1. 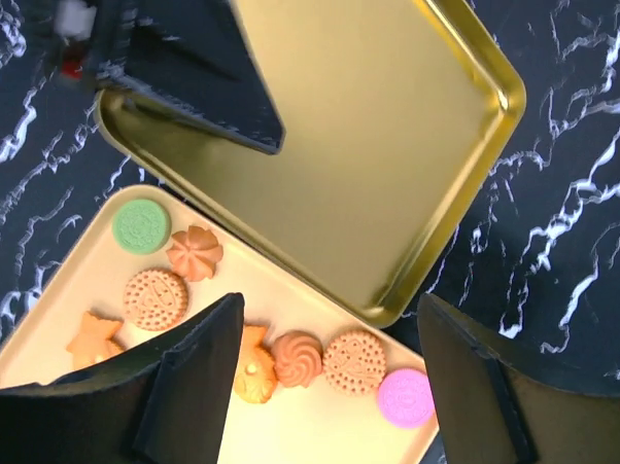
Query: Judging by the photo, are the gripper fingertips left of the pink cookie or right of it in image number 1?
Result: left
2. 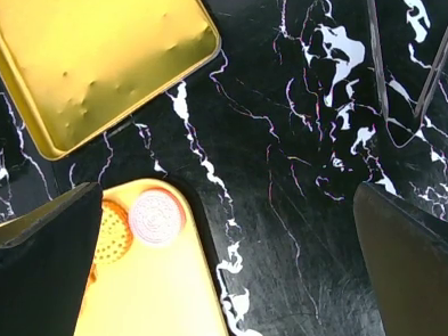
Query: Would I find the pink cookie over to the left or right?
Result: left
